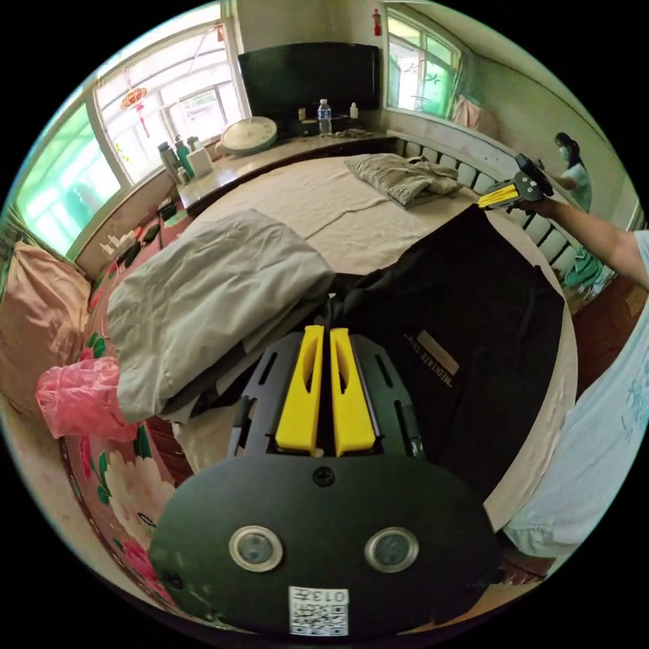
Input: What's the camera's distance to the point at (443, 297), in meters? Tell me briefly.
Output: About 0.283 m.
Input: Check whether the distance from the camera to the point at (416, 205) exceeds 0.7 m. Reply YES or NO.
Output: NO
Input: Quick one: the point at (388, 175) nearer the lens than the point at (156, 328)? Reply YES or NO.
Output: NO
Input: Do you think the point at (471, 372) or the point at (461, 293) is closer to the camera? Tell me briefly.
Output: The nearer one is the point at (471, 372).
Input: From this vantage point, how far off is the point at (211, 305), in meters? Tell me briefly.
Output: Maybe 0.180 m.
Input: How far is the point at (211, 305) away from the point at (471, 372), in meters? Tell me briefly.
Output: My estimate is 0.351 m.
